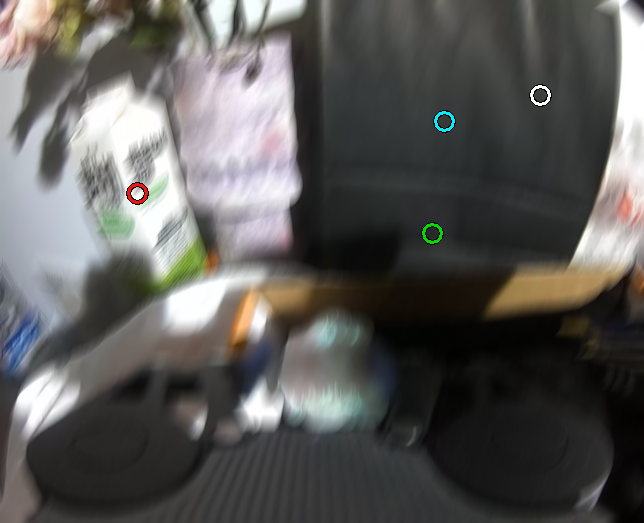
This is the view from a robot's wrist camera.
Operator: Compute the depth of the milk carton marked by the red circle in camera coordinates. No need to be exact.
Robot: 21 centimeters.
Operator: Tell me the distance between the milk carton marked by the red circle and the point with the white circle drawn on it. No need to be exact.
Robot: 34 centimeters.
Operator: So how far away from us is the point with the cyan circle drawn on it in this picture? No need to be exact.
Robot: 19 centimeters.
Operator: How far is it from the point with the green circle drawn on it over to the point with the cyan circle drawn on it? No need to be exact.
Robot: 10 centimeters.
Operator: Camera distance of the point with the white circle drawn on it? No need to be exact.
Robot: 15 centimeters.
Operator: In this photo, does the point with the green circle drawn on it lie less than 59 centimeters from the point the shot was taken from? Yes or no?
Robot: Yes.
